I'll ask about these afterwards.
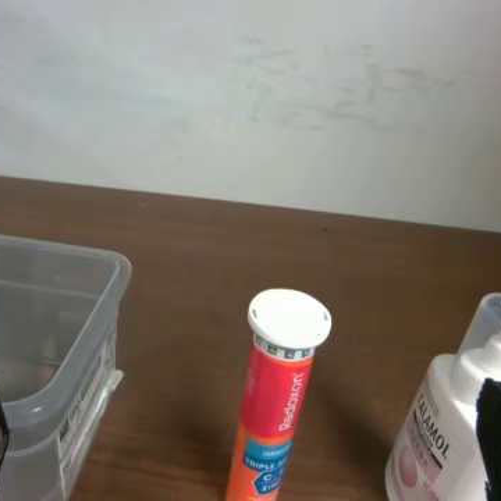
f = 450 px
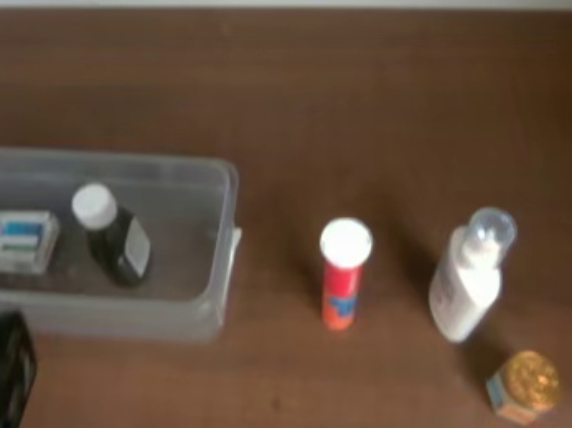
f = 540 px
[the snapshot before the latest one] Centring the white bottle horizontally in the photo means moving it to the left.
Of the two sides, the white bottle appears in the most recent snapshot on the right.
